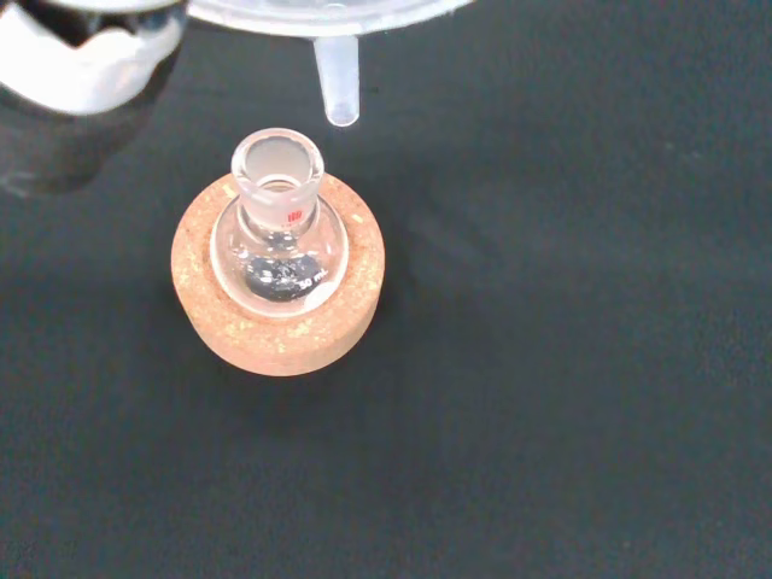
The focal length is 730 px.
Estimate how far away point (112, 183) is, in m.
0.308
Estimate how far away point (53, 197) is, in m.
0.303
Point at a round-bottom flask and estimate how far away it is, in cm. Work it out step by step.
Location: (280, 241)
Edges: (225, 209), (348, 242)
Apparent span = √((348 − 225)² + (242 − 209)²) = 127 px
Real span ≈ 4.6 cm
Depth = focal length × real span ÷ apparent span = 730 × 4.6 ÷ 127 = 26.4 cm
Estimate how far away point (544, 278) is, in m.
0.313
